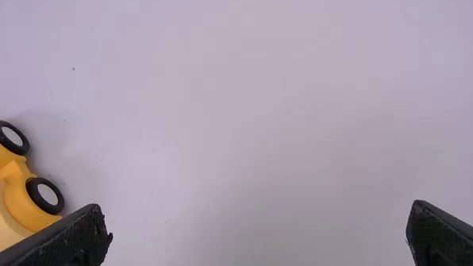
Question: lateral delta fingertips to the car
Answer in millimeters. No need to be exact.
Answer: left: 131

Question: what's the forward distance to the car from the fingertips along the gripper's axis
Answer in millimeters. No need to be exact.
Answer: 67

